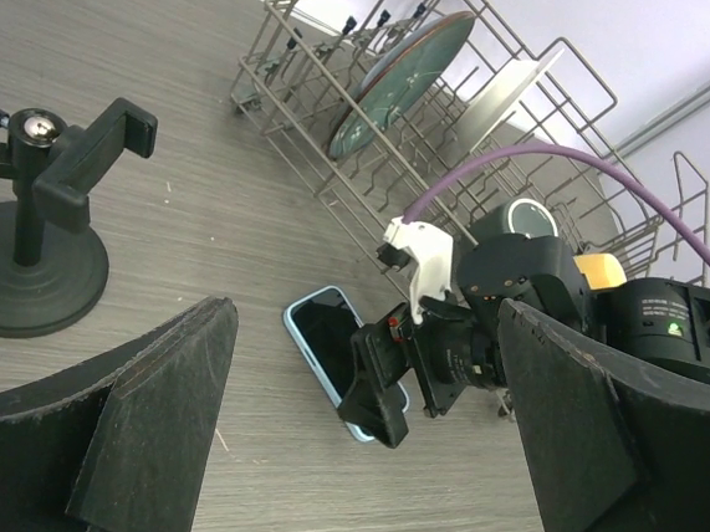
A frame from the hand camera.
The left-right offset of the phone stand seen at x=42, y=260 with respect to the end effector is 248 mm left.
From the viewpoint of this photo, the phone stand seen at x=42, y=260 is 366 mm away.
